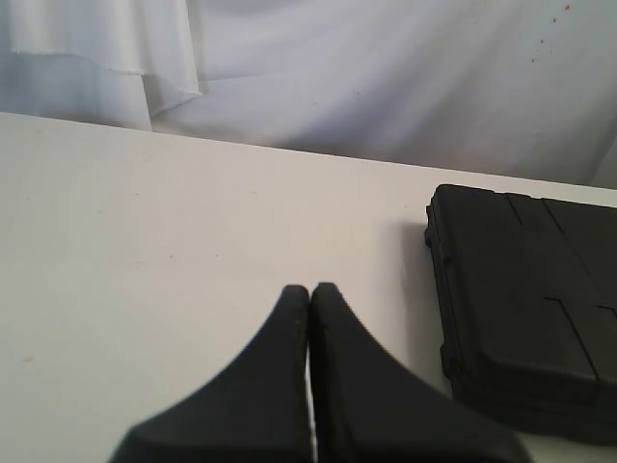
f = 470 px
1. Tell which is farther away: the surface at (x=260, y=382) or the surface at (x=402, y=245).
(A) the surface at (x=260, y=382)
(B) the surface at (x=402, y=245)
(B)
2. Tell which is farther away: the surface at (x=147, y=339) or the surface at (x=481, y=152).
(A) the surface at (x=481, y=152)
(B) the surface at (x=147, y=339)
(A)
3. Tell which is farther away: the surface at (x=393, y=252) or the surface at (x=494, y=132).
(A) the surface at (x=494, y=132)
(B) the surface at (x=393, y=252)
(A)
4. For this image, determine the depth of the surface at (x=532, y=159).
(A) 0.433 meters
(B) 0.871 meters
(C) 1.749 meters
(B)
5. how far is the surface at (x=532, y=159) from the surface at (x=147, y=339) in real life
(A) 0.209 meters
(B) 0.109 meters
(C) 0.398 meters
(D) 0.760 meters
(D)
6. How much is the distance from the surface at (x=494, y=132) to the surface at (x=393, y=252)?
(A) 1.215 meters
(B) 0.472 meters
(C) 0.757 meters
(B)
